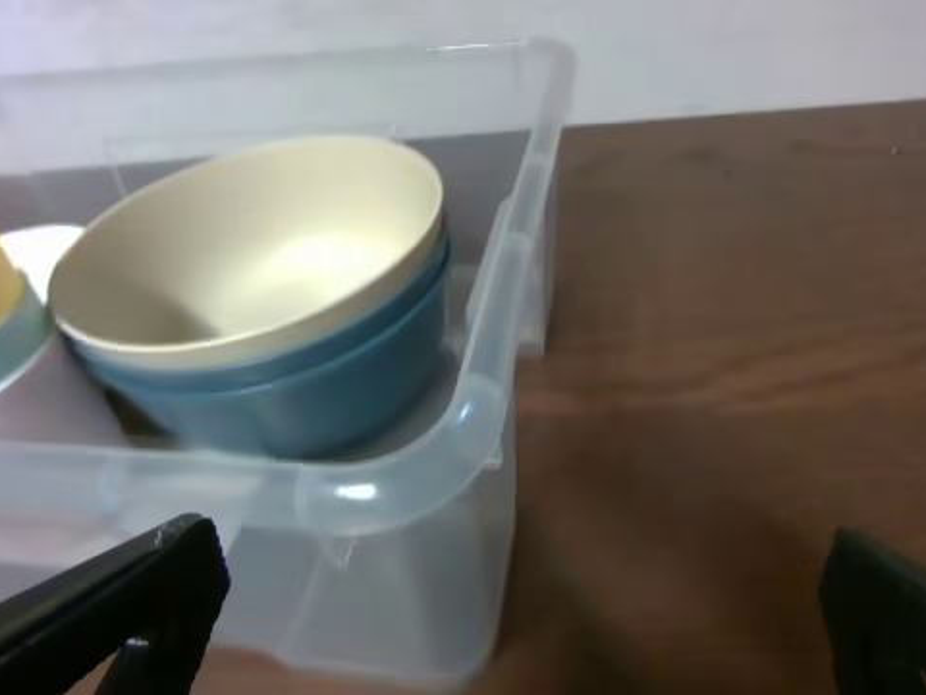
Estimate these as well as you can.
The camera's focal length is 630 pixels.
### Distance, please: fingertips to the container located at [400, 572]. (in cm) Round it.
about 7 cm

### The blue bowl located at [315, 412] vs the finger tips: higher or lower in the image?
higher

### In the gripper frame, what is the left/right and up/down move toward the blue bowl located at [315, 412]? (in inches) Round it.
left by 3 in, down by 2 in

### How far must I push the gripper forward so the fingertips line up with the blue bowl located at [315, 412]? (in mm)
about 136 mm

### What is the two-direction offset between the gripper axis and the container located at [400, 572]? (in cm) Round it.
left by 3 cm, down by 5 cm

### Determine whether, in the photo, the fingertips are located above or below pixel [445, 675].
above

